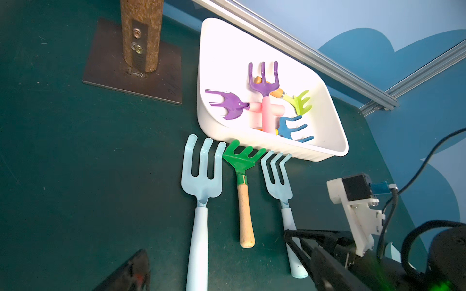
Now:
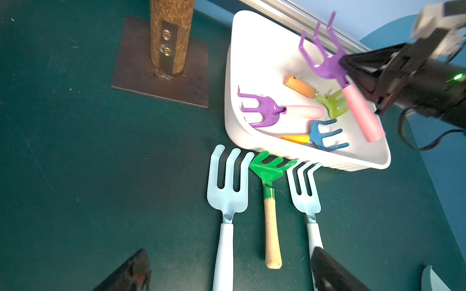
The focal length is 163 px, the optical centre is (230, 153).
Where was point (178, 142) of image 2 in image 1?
[151, 134]
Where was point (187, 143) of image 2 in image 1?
[161, 135]
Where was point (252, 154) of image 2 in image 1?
[224, 144]
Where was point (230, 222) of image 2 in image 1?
[204, 205]
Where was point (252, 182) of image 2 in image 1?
[226, 171]
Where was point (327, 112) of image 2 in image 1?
[294, 110]
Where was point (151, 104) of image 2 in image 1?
[124, 99]
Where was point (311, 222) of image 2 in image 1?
[284, 207]
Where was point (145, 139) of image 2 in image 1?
[118, 131]
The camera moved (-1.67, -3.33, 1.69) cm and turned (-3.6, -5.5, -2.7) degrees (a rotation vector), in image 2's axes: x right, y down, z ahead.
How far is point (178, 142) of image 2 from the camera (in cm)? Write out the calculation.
In image 1: (151, 134)
Lens distortion: small
With the camera's turn undone = (151, 134) rotated by (3.6, 5.5, 2.7) degrees = (170, 121)
Disparity in y = 121 - 142 = -21 px
Pixels from centre = 121 - 153 = -32 px
Depth = (focal length · move down - pixels from centre · move ahead) / disparity = (163 · (-3.33) - (-32) · 1.69) / (-21) = (-542.79 - (-54.08)) / (-21) = -488.71 / (-21) = 23.3 cm
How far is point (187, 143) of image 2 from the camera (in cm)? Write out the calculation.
In image 1: (161, 135)
Lens distortion: small
With the camera's turn undone = (161, 135) rotated by (3.6, 5.5, 2.7) degrees = (179, 123)
Disparity in y = 123 - 143 = -20 px
Pixels from centre = 123 - 153 = -30 px
Depth = (focal length · move down - pixels from centre · move ahead) / disparity = (163 · (-3.33) - (-30) · 1.69) / (-20) = (-542.79 - (-50.7)) / (-20) = -492.09 / (-20) = 24.6 cm
